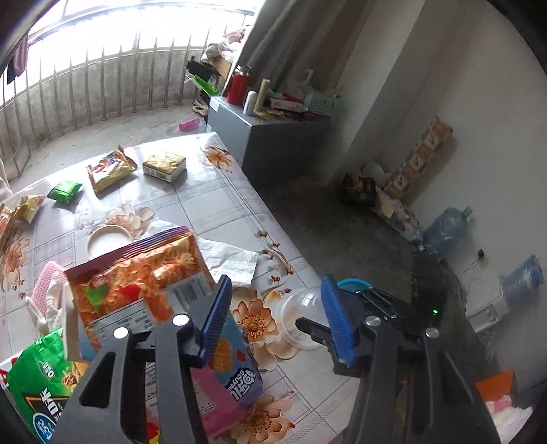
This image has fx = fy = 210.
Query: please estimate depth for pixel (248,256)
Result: 30.2 centimeters.
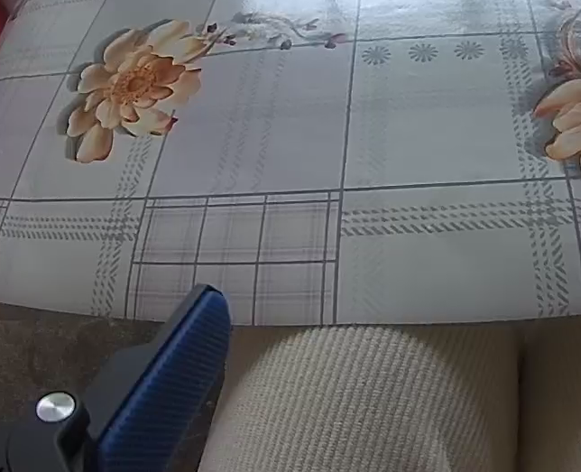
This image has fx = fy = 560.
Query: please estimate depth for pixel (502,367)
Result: 21.3 centimeters.
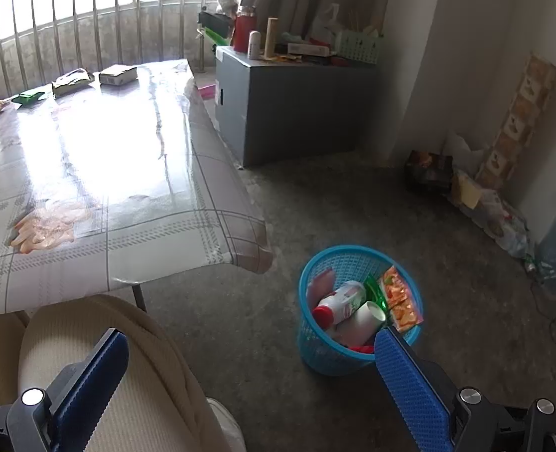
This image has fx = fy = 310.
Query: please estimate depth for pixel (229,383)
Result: 59.0 centimeters.
